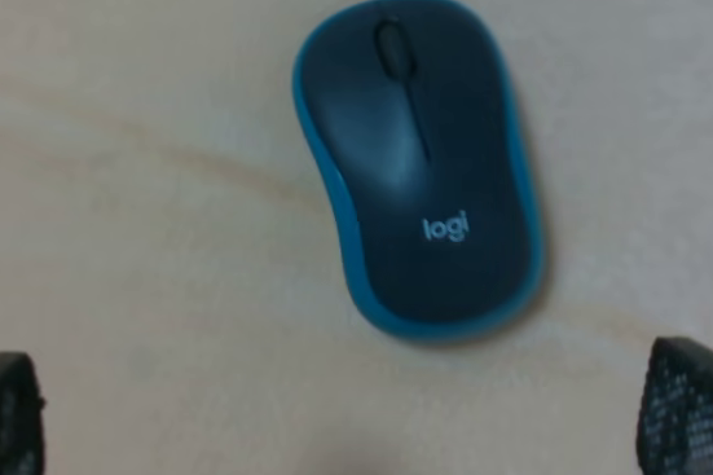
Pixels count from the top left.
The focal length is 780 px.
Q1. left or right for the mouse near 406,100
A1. Right.

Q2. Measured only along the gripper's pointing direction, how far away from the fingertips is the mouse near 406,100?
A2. 9.1 centimeters.

